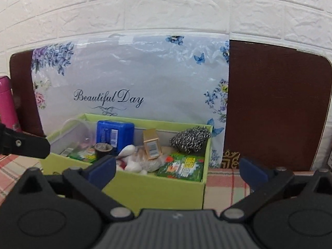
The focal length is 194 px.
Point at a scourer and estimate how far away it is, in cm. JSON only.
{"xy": [189, 139], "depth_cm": 30.8}
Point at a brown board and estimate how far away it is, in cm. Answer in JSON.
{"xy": [277, 108], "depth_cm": 31.9}
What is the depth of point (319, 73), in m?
0.28
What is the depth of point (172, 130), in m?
0.36
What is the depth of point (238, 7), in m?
0.30
